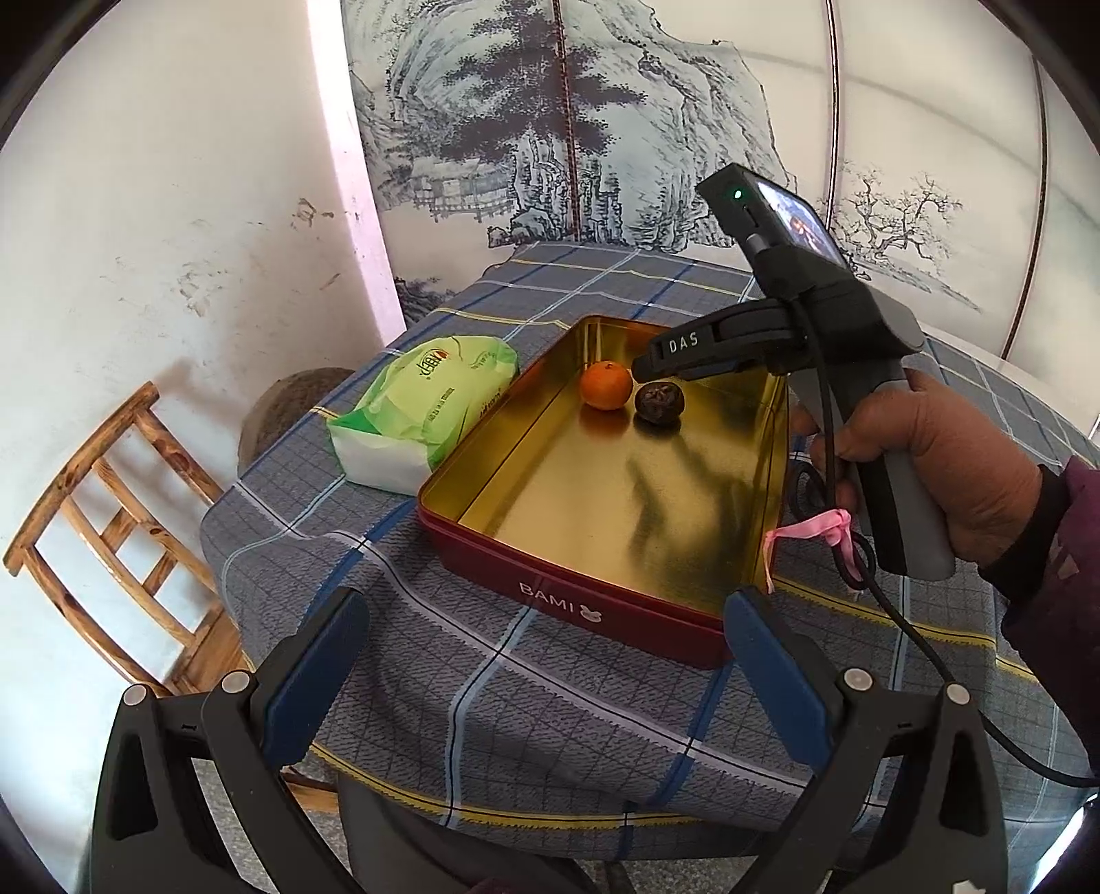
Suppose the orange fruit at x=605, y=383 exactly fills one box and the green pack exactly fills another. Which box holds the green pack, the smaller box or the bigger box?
the bigger box

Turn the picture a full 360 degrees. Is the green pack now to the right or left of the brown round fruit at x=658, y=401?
left

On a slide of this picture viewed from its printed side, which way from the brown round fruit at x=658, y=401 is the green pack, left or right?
left

